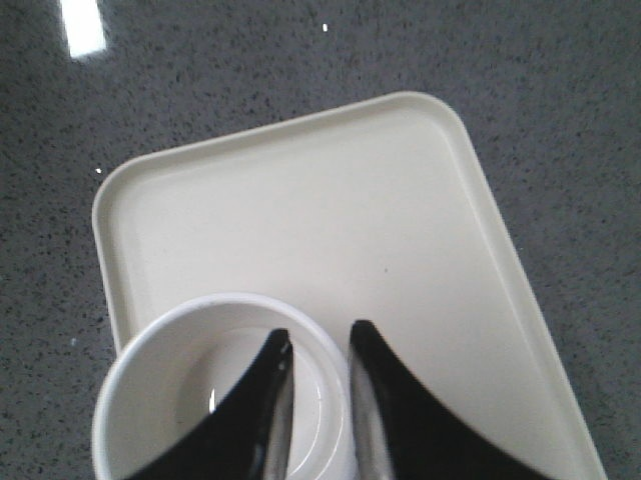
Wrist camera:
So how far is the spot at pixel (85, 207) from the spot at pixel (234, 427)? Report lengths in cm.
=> 25.2 centimeters
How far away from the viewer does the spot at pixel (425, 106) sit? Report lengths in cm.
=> 30.5 centimeters
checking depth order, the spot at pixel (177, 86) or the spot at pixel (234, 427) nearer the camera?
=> the spot at pixel (234, 427)
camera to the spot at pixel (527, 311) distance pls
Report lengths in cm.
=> 27.4 centimeters
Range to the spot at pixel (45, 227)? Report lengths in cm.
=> 28.4 centimeters
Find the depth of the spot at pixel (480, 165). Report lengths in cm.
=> 29.0 centimeters
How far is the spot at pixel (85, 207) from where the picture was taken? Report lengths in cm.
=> 28.9 centimeters
